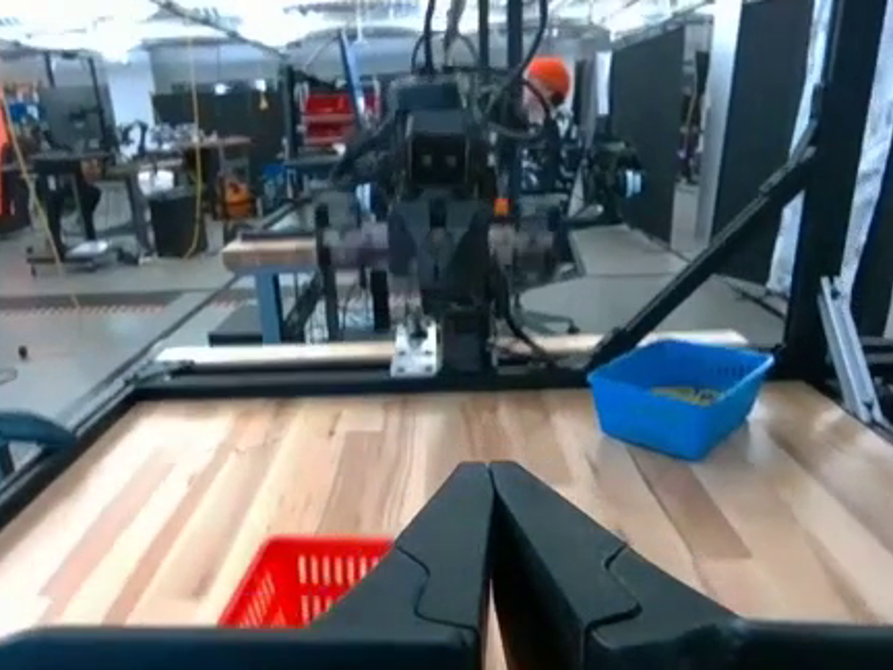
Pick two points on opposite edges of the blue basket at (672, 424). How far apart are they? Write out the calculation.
True span: about 14.1 cm
Edge pixels: (593, 388), (748, 409)
Span in pixels = sqrt((748 - 593)^2 + (409 - 388)^2) = 156 px
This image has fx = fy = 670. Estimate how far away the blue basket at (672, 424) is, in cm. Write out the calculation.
Distance = focal length * true span / span in pixels = 670 * 14.1 / 156 = 60.6 cm
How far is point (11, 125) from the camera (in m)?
4.379
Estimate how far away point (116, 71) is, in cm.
460.6
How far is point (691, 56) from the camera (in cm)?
427.5
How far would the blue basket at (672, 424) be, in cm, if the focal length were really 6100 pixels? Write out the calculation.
Distance = focal length * true span / span in pixels = 6100 * 14.1 / 156 = 551.3 cm
